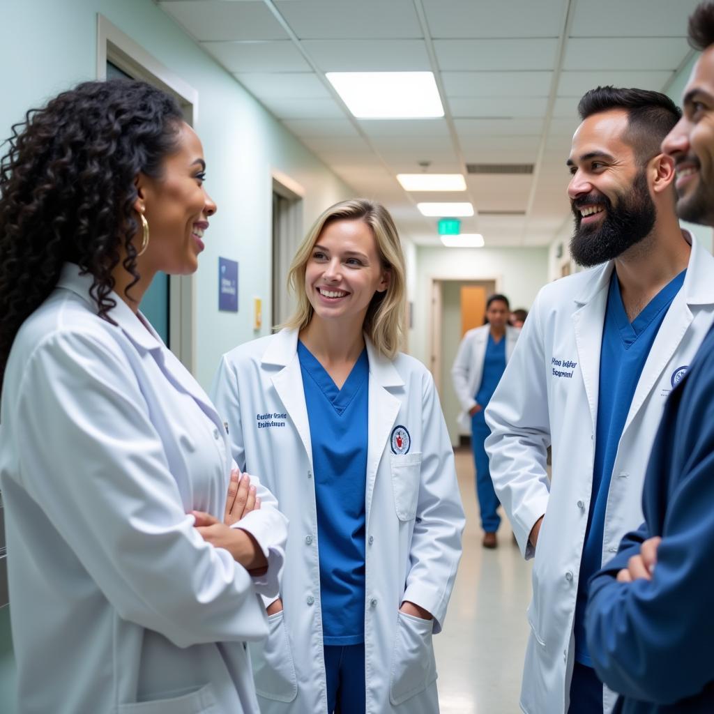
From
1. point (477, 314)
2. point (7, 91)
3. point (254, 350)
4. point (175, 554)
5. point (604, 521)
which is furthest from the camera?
point (477, 314)

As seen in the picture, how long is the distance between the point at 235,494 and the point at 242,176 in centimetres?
357

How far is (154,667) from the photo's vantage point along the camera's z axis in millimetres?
1077

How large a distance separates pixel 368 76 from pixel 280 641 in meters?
3.59

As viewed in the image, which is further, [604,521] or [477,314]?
[477,314]

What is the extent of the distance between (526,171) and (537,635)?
5.88 m

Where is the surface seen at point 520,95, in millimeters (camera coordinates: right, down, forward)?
(998, -1593, 4875)

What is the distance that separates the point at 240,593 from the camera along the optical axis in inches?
43.5

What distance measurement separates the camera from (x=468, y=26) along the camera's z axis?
3740mm

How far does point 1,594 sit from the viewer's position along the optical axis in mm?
2102

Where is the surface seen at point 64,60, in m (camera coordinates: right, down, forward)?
(-0.99, -1.00, 2.71)

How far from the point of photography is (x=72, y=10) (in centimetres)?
276

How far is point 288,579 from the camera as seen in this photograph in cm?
175

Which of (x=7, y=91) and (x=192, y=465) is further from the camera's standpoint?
(x=7, y=91)

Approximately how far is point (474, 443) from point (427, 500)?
4.12m

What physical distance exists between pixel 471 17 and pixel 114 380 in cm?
313

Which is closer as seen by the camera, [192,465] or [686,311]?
[192,465]

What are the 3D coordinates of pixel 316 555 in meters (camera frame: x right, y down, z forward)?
(-0.09, 0.44, 1.75)

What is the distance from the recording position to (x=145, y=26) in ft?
11.1

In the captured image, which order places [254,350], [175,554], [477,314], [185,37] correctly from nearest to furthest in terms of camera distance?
[175,554] → [254,350] → [185,37] → [477,314]

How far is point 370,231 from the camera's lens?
6.63 feet

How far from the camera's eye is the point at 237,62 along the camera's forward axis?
14.1 ft

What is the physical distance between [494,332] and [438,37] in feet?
9.15
